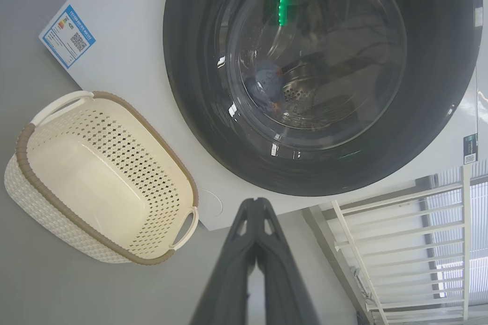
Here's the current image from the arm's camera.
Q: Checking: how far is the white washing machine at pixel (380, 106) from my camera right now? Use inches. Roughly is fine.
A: 15
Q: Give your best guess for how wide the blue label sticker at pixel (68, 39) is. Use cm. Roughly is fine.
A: 7
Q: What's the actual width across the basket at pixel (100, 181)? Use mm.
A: 282
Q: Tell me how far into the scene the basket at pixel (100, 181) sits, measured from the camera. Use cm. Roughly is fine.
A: 46
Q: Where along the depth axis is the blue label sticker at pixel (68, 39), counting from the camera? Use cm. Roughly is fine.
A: 40
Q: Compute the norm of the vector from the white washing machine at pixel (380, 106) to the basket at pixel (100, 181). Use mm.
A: 555
